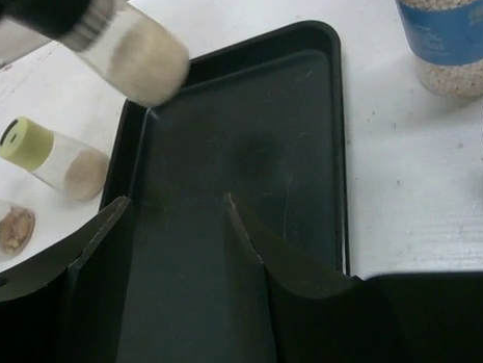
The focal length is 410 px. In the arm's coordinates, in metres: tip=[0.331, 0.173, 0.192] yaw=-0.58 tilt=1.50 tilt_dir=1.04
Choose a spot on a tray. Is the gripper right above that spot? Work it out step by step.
Tray: at (252, 127)
Where the gripper would land: (340, 304)
Error right in the image ≈ -0.043 m
Error up in the image ≈ 0.160 m
Image right, in the arm's axes = (cos(yaw), sin(yaw)) = (cos(-0.58), sin(-0.58)) = (0.836, -0.548)
Image up, in the arm's axes = (-sin(yaw), cos(yaw)) = (0.548, 0.836)
Move = error right * image right + error up * image up = -0.043 * (0.836, -0.548) + 0.160 * (0.548, 0.836) = (0.052, 0.157) m
Target = tip + move = (0.331, 0.173) + (0.052, 0.157) = (0.383, 0.330) m
Distance to move = sqrt(0.052^2 + 0.157^2) = 0.165 m
Lined up (within 0.02 m)? 0.165 >= 0.02, so no
